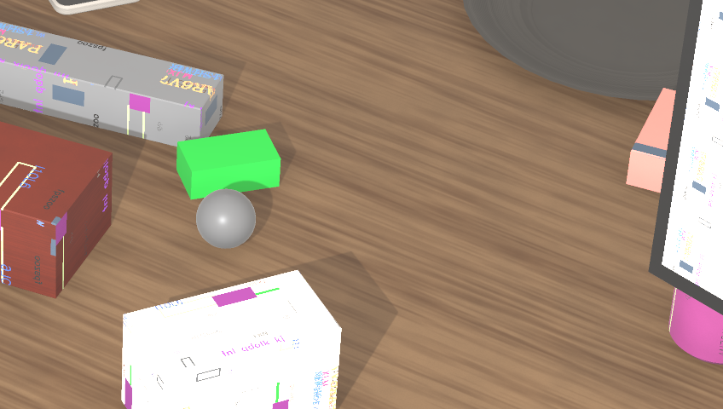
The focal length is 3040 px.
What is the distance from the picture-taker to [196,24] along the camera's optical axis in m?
2.241

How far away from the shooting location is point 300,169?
6.905ft

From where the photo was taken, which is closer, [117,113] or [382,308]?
[382,308]

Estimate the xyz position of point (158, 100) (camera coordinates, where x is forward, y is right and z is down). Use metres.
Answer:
(2.098, -0.140, -0.072)

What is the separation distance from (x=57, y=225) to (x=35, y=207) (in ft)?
0.070

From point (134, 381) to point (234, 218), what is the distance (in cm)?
17.9

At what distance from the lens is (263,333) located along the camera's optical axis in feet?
6.063

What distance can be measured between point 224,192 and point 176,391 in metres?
0.223

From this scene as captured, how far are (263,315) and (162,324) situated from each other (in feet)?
0.206

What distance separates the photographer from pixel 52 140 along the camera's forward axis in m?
2.009

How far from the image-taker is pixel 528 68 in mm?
2192

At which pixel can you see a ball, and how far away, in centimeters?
(225, 218), 200.1 centimeters

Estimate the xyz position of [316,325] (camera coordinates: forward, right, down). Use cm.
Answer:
(185.8, -2.7, 7.4)

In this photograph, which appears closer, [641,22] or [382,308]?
[382,308]

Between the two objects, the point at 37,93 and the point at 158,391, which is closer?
the point at 158,391

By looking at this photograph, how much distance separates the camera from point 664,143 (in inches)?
82.86

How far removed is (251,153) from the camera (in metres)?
2.075

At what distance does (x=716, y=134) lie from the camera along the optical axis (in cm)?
172.4
